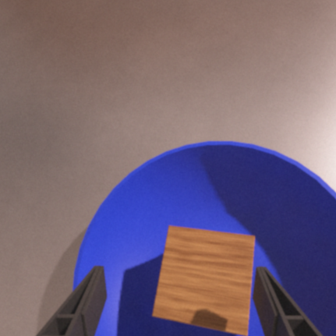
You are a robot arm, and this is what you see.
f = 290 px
Looking at the image, is the cube situated on the gripper's left or right?
A) left
B) right
Answer:
B)
How far should the end effector advance along its axis to be level with the bowl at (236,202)?
A) 318 mm
B) 91 mm
C) 49 mm
D) 170 mm
Answer:
B)
How far should the hand move laterally to line up with the bowl?
A) right by 43 mm
B) left by 43 mm
Answer:
A)
Along the approach direction, how far must the gripper still advance to reach the cube?
Answer:
22 mm
